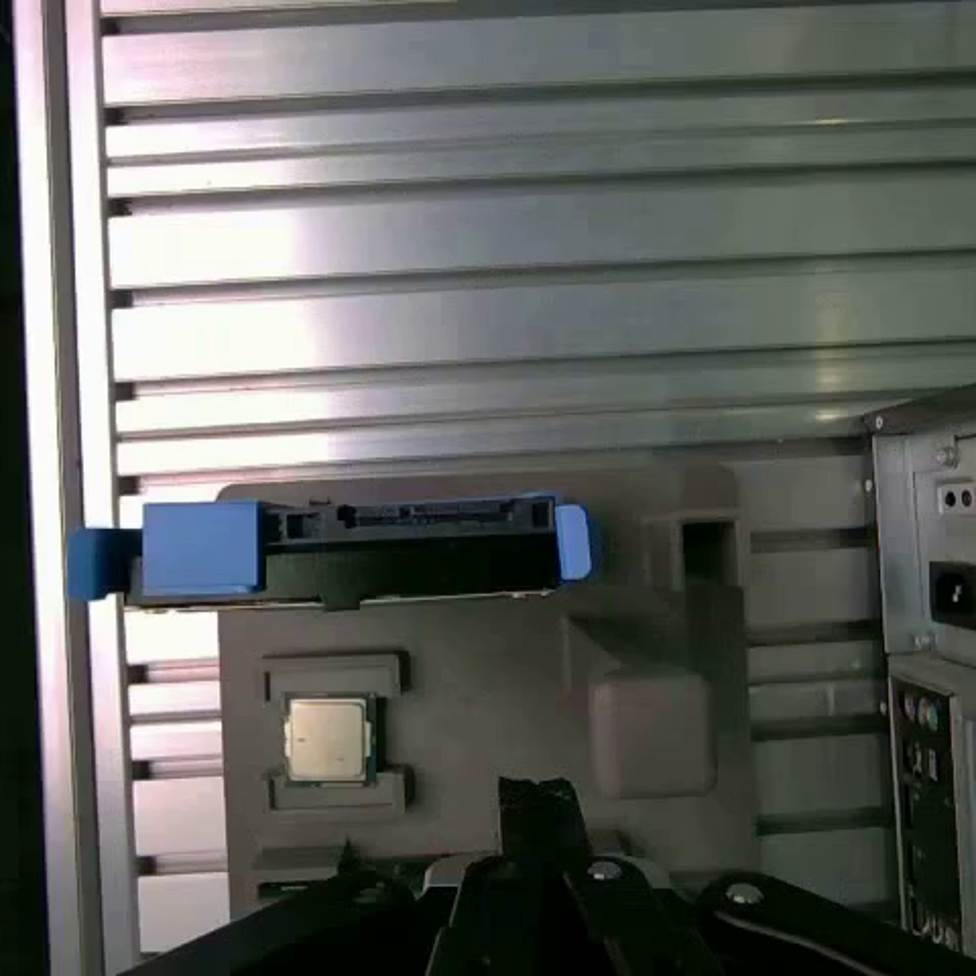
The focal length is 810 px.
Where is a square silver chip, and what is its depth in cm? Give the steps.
Pixel: (324, 730)
Edge pixels: (285, 740), (373, 740)
Size in the image = 373 − 285 = 88 px
True size ≈ 3.4 cm
Depth = focal length × true size / size in the image = 810 × 3.4 / 88 = 31.3 cm
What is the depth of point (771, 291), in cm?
33.3
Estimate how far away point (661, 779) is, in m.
0.192
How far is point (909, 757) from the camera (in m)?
0.305
